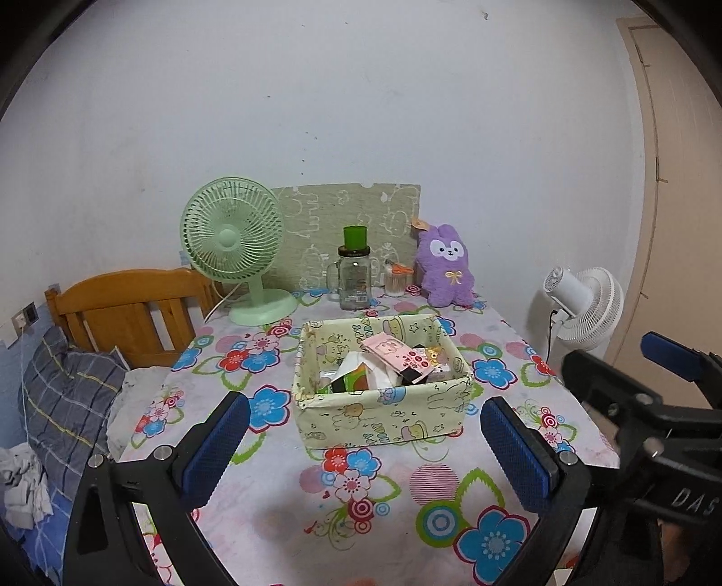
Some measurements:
- the green-and-white carton seen at x=357, y=381 distance from lens: 30.6 centimetres
- the table seen at x=510, y=361 to the green-and-white carton seen at x=357, y=381 dist: 31.7 centimetres
- excess range of pixel x=433, y=214 relative to the pink card seen at x=388, y=350: 36.2 centimetres
- the pale yellow fabric box seen at x=384, y=417 z distance from camera: 28.9 centimetres
- estimated depth of pixel x=433, y=133: 60.0 centimetres
- depth reading for pixel x=441, y=519: 22.4 centimetres
- excess range of the table seen at x=510, y=361 relative to pixel x=252, y=404: 7.7 centimetres
